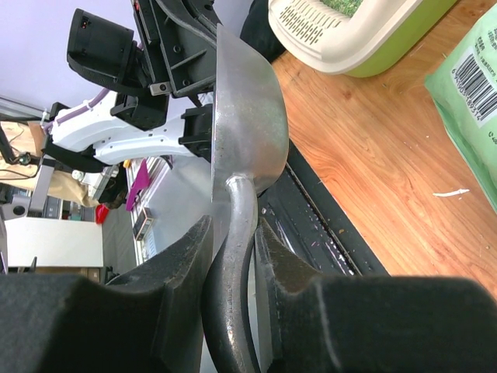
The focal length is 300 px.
Question: How far is the green litter bag seen at column 461, row 87 from where the fingertips are? (in inches) Answer in a sentence.
Answer: The gap is 10.9 inches.

Question: What's the remaining forward stroke to the litter box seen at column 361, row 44? (in inches) Tell me briefly.
Answer: About 10.7 inches along the axis.

Question: Approach-axis distance from fingertips to the scoop seen at column 251, row 124, please. (in inches) Tell me briefly.
Answer: Roughly 1.5 inches.

